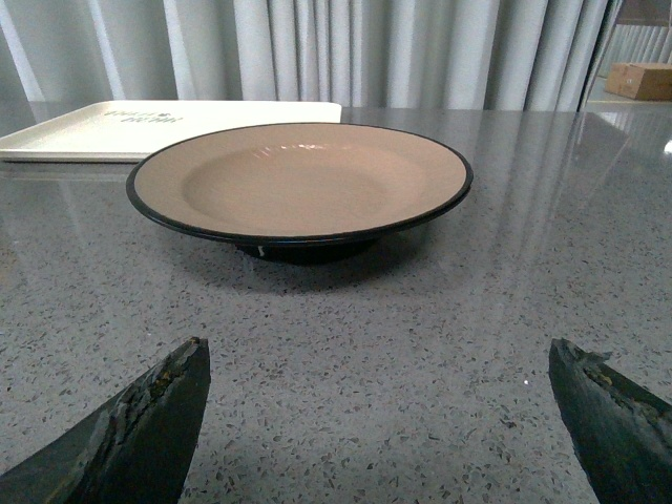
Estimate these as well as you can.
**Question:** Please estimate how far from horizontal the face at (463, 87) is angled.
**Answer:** ~88°

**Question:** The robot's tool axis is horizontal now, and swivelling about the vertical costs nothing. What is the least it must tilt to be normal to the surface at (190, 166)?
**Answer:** ~57°

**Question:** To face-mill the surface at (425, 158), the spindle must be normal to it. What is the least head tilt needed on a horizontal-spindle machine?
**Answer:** ~59°

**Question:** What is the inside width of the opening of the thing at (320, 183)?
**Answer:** ~202 mm

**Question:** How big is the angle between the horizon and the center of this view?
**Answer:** ~30°

